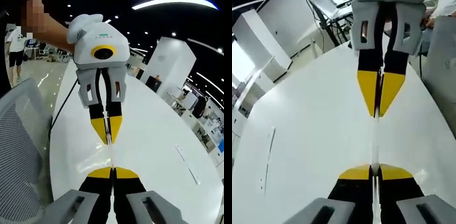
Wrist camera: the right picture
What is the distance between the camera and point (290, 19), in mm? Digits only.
3592
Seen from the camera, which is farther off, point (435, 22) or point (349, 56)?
point (349, 56)
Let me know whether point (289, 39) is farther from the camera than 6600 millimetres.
no
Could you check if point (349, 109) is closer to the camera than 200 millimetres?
no
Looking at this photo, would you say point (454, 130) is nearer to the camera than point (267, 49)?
yes
